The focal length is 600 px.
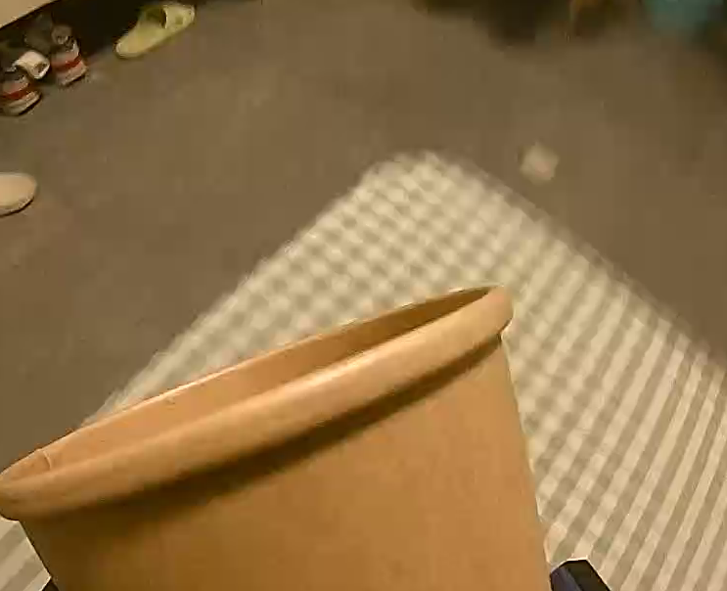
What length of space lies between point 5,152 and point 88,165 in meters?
0.212

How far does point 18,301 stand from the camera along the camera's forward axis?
903 mm

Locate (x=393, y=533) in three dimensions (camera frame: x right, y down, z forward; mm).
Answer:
(4, 28, 68)

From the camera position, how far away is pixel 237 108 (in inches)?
48.82

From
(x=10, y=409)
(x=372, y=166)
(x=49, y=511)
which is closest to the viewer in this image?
(x=49, y=511)

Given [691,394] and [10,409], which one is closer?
[691,394]

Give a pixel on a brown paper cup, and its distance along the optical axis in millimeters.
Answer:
(313, 590), 65 millimeters

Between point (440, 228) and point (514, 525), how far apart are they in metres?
0.362

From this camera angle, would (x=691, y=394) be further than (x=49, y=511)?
Yes

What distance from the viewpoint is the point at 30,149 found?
109.9 centimetres

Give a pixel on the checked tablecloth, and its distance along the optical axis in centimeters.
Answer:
[647, 366], 39.7 centimeters

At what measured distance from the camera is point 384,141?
1.247 meters

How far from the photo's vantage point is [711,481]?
0.354m

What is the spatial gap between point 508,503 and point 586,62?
1.848 meters

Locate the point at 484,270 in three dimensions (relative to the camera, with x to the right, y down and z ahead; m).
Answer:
(0.085, -0.019, 0.417)

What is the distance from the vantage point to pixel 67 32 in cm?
116.6

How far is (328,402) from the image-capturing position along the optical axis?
2.53 inches

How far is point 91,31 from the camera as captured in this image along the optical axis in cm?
136.1

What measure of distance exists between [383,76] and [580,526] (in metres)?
1.258
